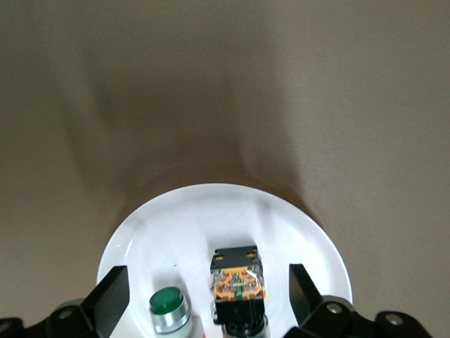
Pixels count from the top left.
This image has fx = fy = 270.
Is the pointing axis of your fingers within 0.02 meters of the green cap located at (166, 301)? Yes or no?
No
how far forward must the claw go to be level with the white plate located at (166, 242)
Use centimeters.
About 4.0 centimeters
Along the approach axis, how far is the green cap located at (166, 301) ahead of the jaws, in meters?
About 0.024 meters
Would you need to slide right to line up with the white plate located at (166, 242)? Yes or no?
No
